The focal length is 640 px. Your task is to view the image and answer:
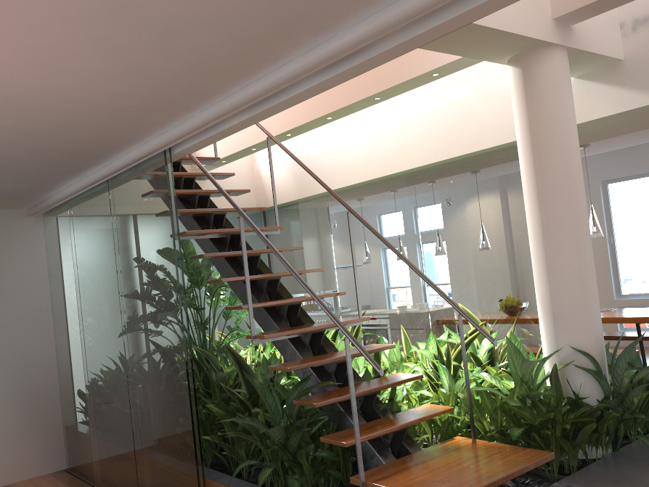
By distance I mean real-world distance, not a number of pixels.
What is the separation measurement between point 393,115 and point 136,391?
3033mm

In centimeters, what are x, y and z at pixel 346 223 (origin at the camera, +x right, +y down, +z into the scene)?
(22, -19, 630)

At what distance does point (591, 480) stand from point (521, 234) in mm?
2110

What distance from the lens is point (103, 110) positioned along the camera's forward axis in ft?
9.85

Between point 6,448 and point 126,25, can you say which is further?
point 6,448

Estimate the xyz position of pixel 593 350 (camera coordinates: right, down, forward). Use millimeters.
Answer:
(1444, 577, 3440)

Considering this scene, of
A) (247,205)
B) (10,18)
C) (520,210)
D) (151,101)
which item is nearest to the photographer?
(10,18)

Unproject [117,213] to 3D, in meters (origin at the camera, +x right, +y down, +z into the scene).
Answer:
(-1.39, -0.20, 4.35)

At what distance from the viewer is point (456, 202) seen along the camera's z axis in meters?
5.22

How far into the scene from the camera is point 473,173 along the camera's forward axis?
506 centimetres

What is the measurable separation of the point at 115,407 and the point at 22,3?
3.37 metres

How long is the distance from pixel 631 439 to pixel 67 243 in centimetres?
438

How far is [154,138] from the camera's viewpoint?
3.59 metres

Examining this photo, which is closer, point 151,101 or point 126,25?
point 126,25

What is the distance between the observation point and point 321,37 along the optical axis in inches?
93.4

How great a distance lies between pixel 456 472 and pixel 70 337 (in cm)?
375

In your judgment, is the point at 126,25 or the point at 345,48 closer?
the point at 126,25

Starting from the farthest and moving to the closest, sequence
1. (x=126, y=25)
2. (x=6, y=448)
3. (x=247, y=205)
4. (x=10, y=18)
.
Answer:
1. (x=247, y=205)
2. (x=6, y=448)
3. (x=126, y=25)
4. (x=10, y=18)

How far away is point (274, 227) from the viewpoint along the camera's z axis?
454 centimetres

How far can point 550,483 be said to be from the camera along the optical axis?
125 inches

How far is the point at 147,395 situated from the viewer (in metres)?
4.14

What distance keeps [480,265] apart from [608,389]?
180 centimetres

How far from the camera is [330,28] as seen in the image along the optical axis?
230cm
